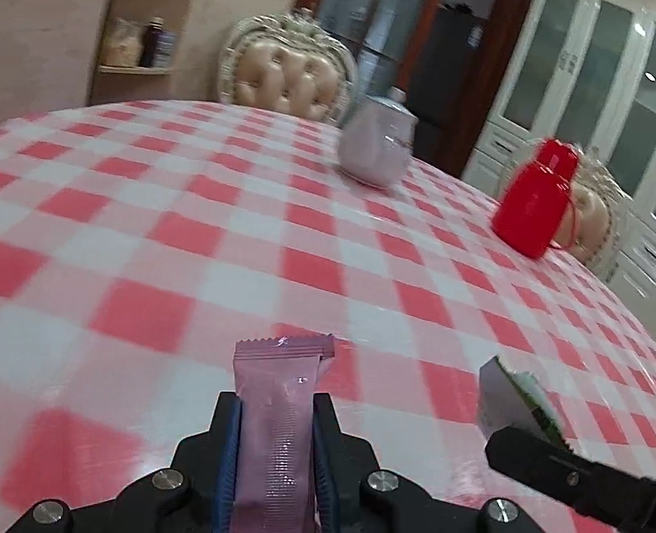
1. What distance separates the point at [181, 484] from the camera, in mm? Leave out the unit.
70
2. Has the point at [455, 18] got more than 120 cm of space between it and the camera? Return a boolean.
True
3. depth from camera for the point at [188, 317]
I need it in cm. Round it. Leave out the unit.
23
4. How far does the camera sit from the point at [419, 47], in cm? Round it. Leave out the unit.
181
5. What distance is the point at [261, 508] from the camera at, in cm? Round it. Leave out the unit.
9
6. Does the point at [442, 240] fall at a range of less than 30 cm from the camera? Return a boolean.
False
